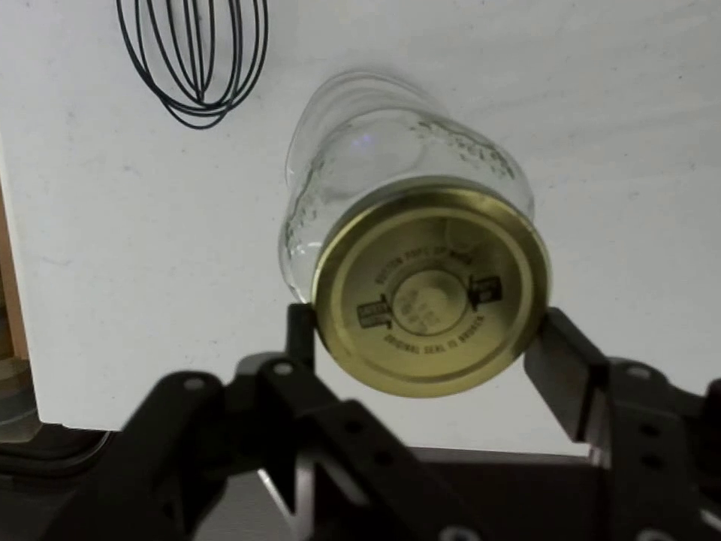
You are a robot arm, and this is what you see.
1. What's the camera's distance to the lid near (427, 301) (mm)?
152
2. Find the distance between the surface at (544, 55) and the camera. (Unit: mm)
295
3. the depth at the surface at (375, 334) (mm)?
155
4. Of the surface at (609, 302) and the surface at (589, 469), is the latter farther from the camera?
no
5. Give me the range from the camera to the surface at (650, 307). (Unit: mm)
369
